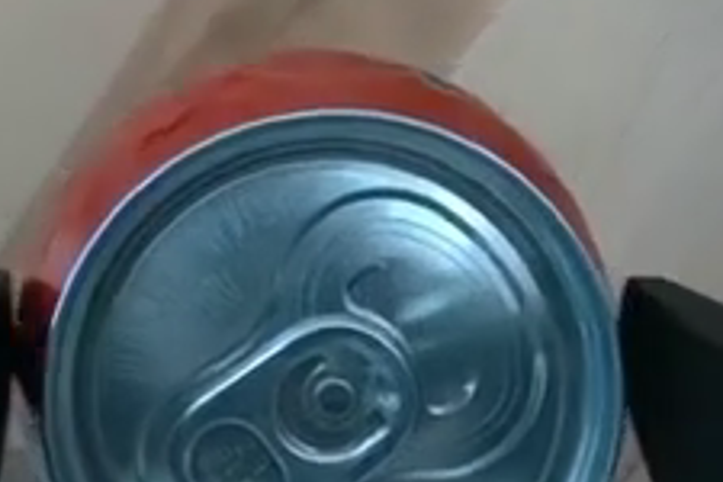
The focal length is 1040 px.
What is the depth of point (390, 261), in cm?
9.5
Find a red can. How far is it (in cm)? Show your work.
Pixel: (319, 310)
Opposite edges: (47, 455), (605, 281)
Size in pixels = √((605 − 47)² + (455 − 281)²) = 584 px
Real size ≈ 5.3 cm
Distance from the camera = focal length × real size ÷ size in pixels = 1040 × 5.3 ÷ 584 = 9.4 cm
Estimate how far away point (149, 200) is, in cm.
9.3
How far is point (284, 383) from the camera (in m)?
0.096
